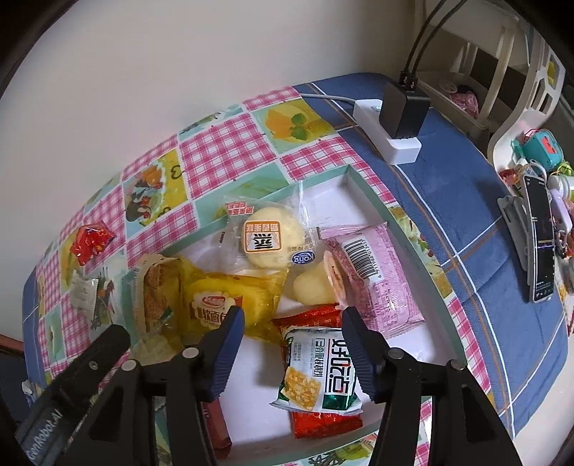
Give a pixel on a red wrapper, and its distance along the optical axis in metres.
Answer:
(323, 423), 0.147 metres

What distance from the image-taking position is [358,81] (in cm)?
32.7

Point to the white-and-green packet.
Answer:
(319, 369)

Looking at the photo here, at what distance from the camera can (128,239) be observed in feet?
0.846

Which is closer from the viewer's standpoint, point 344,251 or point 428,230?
point 344,251

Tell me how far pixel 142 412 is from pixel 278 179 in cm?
25.2

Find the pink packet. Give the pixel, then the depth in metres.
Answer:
(372, 276), 0.157 metres

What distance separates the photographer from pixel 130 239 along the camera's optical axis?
0.257 metres

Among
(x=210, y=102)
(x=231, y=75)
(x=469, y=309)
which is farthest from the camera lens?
(x=210, y=102)

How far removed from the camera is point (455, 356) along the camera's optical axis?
5.63 inches

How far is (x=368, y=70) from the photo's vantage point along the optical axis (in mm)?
338

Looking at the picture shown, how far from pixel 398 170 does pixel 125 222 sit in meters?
0.394

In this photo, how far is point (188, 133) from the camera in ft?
0.982

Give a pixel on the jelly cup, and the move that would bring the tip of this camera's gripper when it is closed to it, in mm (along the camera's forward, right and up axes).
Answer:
(319, 283), offset (40, 21, 12)

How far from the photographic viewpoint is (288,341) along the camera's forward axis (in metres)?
0.154

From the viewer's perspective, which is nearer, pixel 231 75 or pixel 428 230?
pixel 428 230

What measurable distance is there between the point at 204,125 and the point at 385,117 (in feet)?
0.905

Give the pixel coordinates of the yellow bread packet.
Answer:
(229,300)

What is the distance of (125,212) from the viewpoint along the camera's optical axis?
273mm

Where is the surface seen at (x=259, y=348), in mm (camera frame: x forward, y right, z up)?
(185, -28, -88)

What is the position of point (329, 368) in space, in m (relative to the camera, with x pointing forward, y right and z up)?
(0.138, 0.027, -0.081)

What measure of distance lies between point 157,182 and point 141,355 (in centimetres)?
25.1
